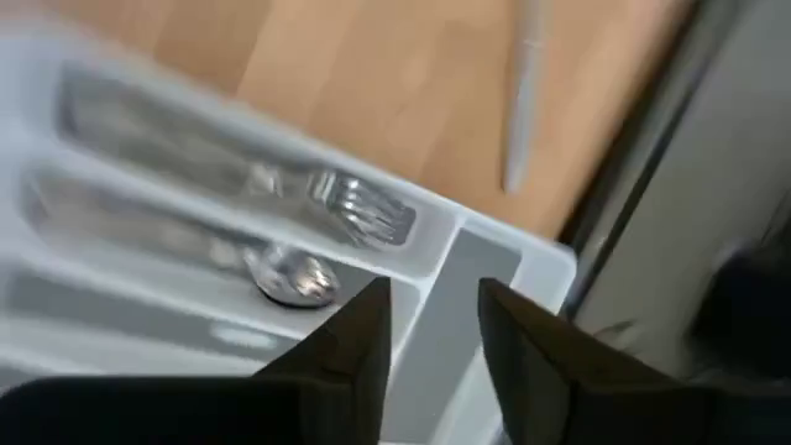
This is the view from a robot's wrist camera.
To approach the spoon at (292, 275) from its side facing toward the gripper, should you come in from the left or right, in the camera's view?
a. left
b. right
b
If the photo were flipped upside down, which of the fork at (359, 208) or the spoon at (292, 275) would end up nearer the top edge?
a. the fork
b. the spoon
b
